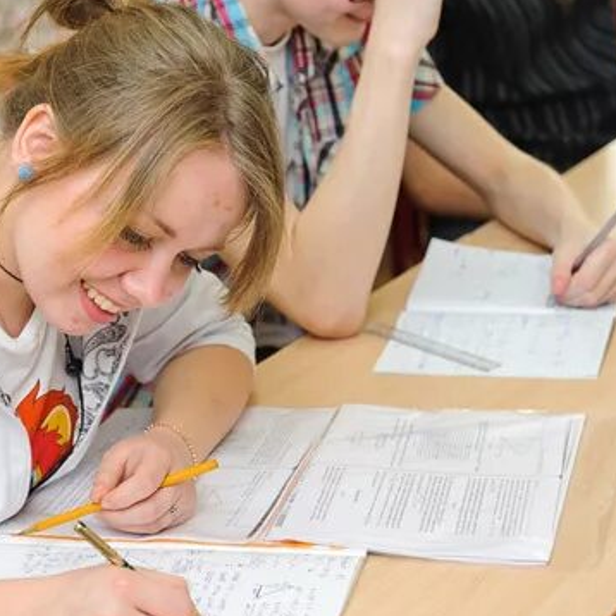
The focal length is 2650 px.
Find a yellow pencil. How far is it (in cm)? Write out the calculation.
Location: (97, 508)
Endpoints: (21, 534), (215, 463)
Apparent size = sqrt((215 - 21)^2 + (534 - 463)^2) = 207 px
True size: about 14.5 cm
Depth = focal length * true size / apparent size = 2650 * 14.5 / 207 = 185.6 cm
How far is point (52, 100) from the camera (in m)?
1.804
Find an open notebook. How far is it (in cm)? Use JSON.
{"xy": [365, 482], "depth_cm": 189.8}
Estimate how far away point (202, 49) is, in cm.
179.5
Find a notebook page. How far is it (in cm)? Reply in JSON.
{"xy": [227, 594], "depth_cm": 174.3}
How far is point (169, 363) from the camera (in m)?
2.093
